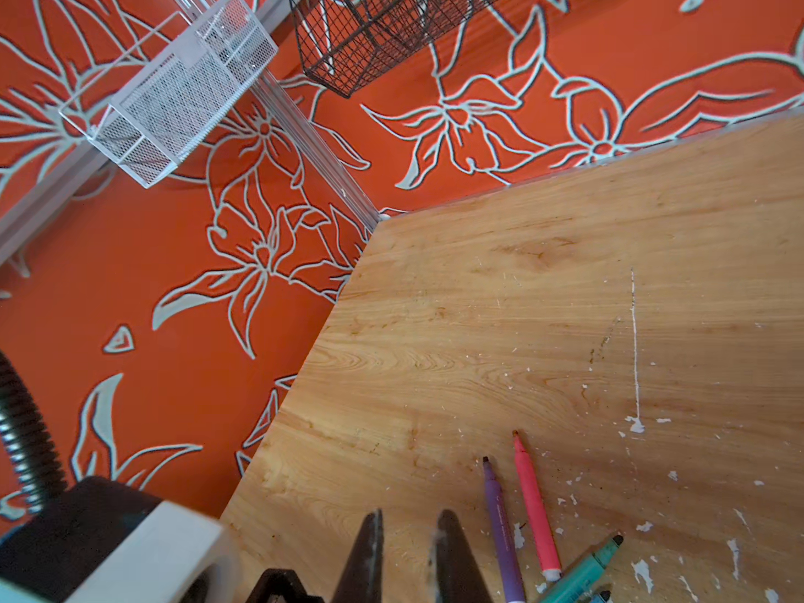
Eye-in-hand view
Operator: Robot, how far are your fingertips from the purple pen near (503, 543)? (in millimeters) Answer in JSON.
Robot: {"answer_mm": 284}
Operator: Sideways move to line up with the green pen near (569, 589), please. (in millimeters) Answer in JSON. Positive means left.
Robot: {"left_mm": -124}
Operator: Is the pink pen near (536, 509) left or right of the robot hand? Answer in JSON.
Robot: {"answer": "right"}
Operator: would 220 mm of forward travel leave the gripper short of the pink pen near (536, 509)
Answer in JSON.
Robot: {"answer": false}
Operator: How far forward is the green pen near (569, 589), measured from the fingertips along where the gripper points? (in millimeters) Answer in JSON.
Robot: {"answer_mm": 102}
